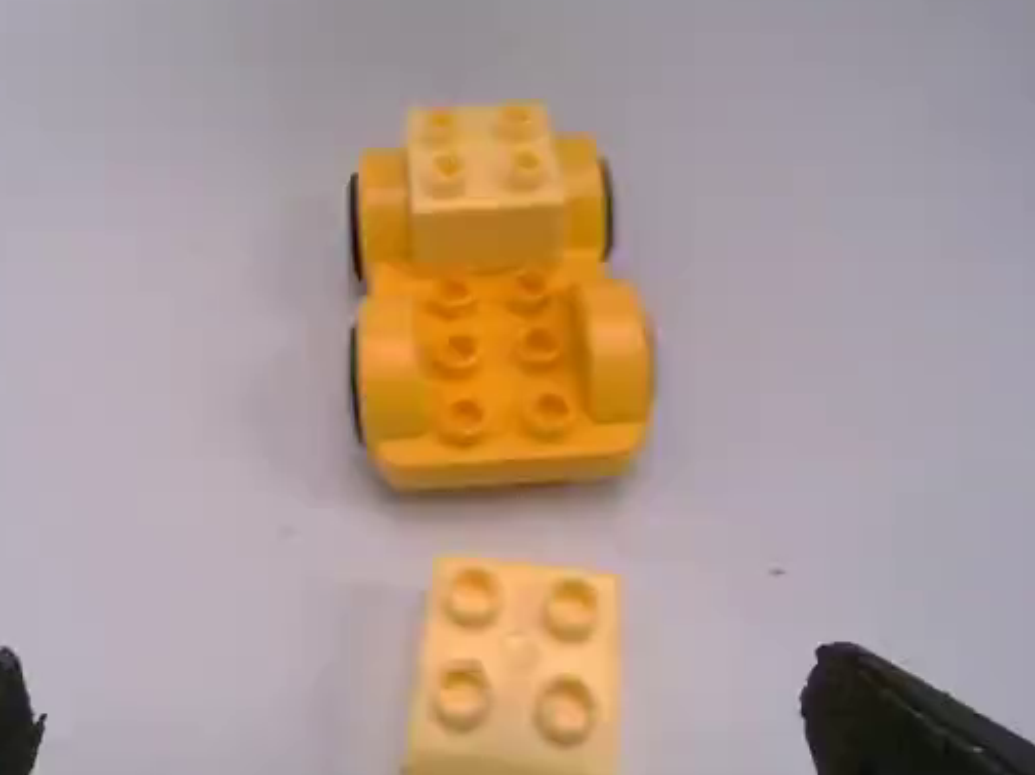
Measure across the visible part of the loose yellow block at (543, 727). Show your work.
True span ≈ 3.2 cm
Edges: (410, 717), (618, 733)
Span in pixels = sqrt((618 - 410)^2 + (733 - 717)^2) = 209 px
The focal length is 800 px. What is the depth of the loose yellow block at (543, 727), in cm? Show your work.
Distance = focal length * true span / span in pixels = 800 * 3.2 / 209 = 12.2 cm
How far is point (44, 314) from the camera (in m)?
0.206
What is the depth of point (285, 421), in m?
0.183
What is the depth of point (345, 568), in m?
0.162
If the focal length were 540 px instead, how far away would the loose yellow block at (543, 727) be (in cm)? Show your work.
Distance = focal length * true span / span in pixels = 540 * 3.2 / 209 = 8.3 cm
